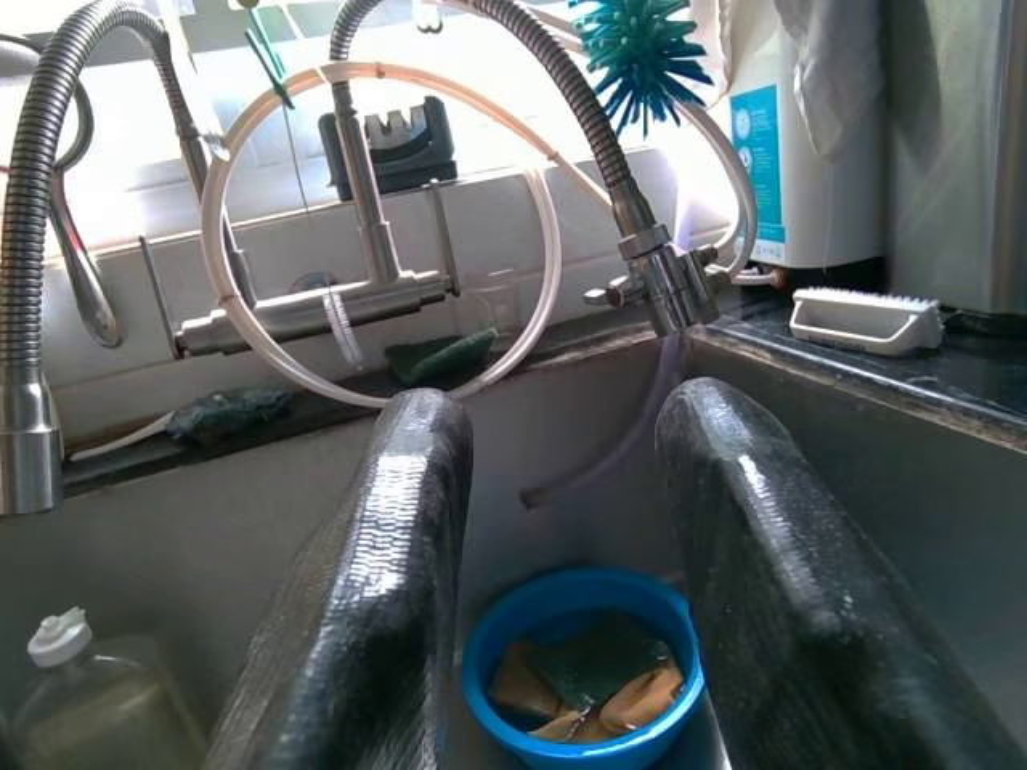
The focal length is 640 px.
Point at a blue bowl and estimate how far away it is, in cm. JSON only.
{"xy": [551, 602], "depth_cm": 46.9}
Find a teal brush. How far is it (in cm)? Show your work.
Location: (633, 39)
Edges: (600, 70), (687, 41)
Size in pixels = sqrt((687 - 600)^2 + (70 - 41)^2) = 92 px
Actual size: about 4.2 cm
Depth = focal length * actual size / size in pixels = 640 * 4.2 / 92 = 29.2 cm
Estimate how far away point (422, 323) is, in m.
0.452
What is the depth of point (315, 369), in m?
0.421
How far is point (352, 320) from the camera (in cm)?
41.3
